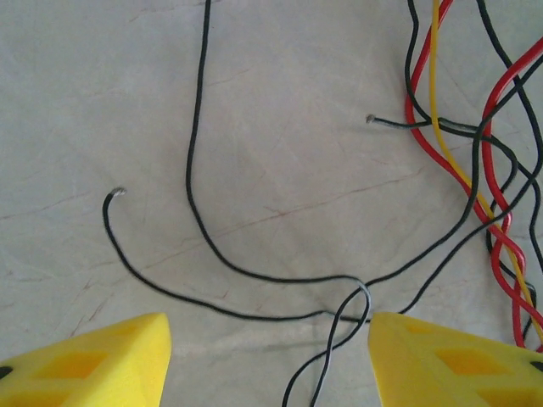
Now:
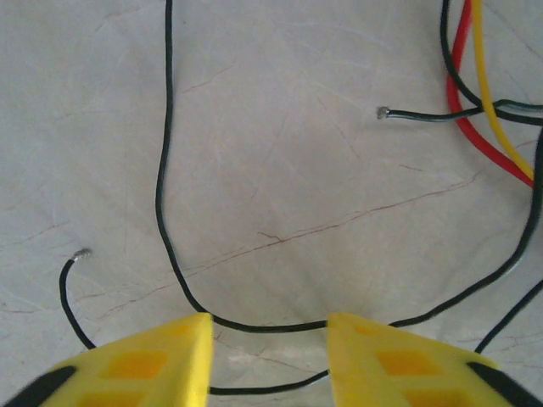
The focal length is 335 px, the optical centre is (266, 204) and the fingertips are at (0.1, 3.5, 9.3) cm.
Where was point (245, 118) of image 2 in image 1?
[259, 113]
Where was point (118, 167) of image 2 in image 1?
[143, 145]
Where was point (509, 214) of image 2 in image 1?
[440, 198]
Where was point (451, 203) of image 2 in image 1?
[404, 189]
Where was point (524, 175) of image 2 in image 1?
[454, 171]
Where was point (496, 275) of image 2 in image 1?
[435, 245]
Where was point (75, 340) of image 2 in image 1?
[87, 305]
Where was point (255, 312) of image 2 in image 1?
[258, 271]
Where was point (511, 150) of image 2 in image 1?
[446, 152]
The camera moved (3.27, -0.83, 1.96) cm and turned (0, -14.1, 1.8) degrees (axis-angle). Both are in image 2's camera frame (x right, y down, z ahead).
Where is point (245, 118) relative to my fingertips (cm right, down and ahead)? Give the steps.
In image 1: (259, 113)
Lens distortion: small
Without the rotation = (259, 113) rotated by (0, 14.1, -1.8) degrees = (340, 110)
Disparity in x = 340 − 245 = 95 px
Pixels from centre = 340 − 266 = 74 px
Depth = (focal length × move right − pixels from centre × move ahead) / disparity = (335 × 3.27 − 74 × 1.96) / 95 = (1095.45 − 145.04) / 95 = 950.41 / 95 = 10.0 cm
Right of the camera = (x − centre x) × depth / focal length = (245 − 266) × 10.0 / 335 = -0.6 cm
Down from the camera = (y − centre y) × depth / focal length = (118 − 204) × 10.0 / 335 = -2.6 cm
From the fingertips = (right, down, depth) − fingertips = (-0.6, -2.6, 10.0) − (0.1, 3.5, 9.3) = (-0.7, -6.1, 0.7) cm
Between the fingers? no
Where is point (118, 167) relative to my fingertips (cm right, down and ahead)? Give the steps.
In image 1: (143, 145)
Lens distortion: small
Without the rotation = (143, 145) rotated by (0, 14.1, -1.8) degrees = (229, 151)
Disparity in x = 229 − 118 = 111 px
Pixels from centre = 229 − 266 = -37 px
Depth = (focal length × move right − pixels from centre × move ahead) / disparity = (335 × 3.27 − (-37) × 1.96) / 111 = (1095.45 − (-72.52)) / 111 = 1167.97 / 111 = 10.5 cm
Right of the camera = (x − centre x) × depth / focal length = (118 − 266) × 10.5 / 335 = -4.6 cm
Down from the camera = (y − centre y) × depth / focal length = (167 − 204) × 10.5 / 335 = -1.2 cm
From the fingertips = (right, down, depth) − fingertips = (-4.6, -1.2, 10.5) − (0.1, 3.5, 9.3) = (-4.7, -4.7, 1.2) cm
Between the fingers? no
